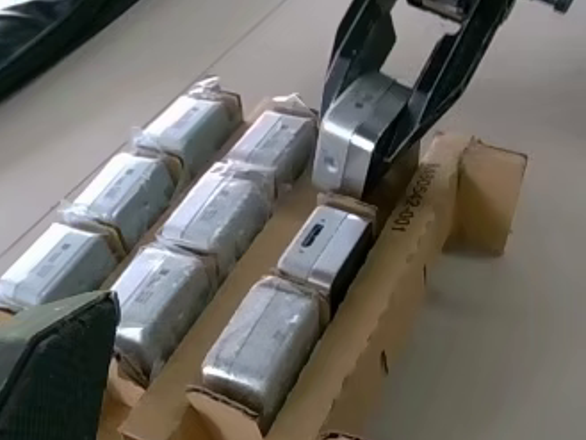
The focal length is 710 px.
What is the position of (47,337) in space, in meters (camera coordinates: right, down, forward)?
(-0.027, 0.013, 0.078)

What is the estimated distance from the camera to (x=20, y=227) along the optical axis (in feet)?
1.115

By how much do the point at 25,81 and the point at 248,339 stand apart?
285 millimetres

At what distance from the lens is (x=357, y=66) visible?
266mm

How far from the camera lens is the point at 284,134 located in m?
0.296

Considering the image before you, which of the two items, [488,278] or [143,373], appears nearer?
[143,373]

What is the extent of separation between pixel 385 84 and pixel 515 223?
94 millimetres

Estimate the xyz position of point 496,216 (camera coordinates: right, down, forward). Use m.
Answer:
(0.083, -0.001, 0.289)

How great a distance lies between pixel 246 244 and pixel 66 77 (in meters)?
0.232

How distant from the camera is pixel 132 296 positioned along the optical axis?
0.775ft

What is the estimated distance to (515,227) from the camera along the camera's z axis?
1.014ft

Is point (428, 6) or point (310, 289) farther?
point (428, 6)

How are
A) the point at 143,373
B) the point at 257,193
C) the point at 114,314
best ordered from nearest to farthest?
the point at 114,314, the point at 143,373, the point at 257,193

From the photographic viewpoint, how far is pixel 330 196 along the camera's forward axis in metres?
0.272

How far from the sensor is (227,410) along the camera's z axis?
8.25 inches

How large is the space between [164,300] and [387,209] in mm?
94

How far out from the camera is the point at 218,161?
29.0cm

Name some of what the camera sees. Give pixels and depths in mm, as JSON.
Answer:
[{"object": "tray", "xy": [406, 218], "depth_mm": 267}]
